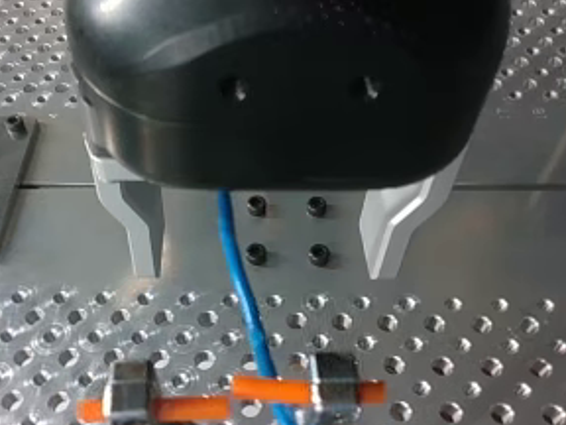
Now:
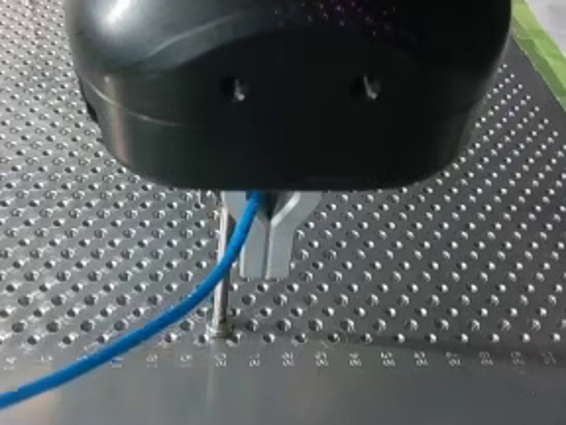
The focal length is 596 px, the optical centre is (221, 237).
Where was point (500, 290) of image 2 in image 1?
out of view
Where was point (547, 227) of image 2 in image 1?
out of view
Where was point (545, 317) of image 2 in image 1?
out of view
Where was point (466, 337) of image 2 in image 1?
out of view
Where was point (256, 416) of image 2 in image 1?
out of view
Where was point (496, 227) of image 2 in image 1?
out of view
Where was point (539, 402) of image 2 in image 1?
out of view
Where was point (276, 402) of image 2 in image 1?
out of view
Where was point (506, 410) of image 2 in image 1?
out of view
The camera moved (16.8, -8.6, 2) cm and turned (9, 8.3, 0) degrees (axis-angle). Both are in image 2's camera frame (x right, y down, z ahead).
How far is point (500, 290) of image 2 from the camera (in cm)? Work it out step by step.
In image 1: out of view, so can't triangulate
Depth: about 40.2 cm
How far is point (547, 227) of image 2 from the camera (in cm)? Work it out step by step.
In image 1: out of view, so can't triangulate
Depth: about 45.0 cm
